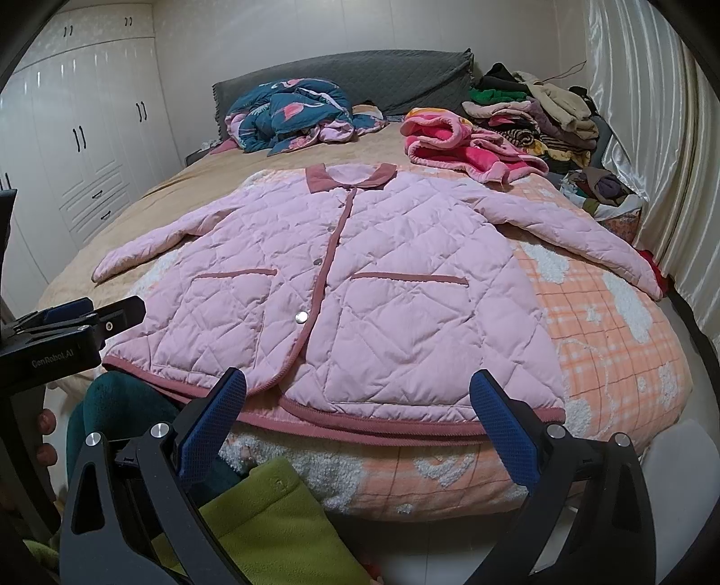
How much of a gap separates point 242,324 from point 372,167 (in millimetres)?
559

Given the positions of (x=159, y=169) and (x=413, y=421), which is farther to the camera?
(x=159, y=169)

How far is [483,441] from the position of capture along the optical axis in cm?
21.1

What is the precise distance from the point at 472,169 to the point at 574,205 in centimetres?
32.0

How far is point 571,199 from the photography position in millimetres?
1145

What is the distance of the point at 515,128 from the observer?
1269 mm

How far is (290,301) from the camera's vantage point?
1.050 feet

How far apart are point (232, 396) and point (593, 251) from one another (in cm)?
53.5

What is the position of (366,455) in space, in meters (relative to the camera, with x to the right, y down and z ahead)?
(0.008, 0.152, 0.234)

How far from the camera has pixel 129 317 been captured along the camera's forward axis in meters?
0.129

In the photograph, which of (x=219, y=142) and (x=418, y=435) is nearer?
(x=418, y=435)

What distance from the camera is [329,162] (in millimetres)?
923

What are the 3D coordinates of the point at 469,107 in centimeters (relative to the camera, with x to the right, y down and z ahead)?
(81.4, -138.4, 156.8)

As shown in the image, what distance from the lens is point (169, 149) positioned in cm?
213.7

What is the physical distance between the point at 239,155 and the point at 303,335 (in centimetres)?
156.4

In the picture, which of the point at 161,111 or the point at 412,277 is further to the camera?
the point at 161,111

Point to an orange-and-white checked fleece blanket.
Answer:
(608, 342)

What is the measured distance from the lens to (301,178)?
661mm
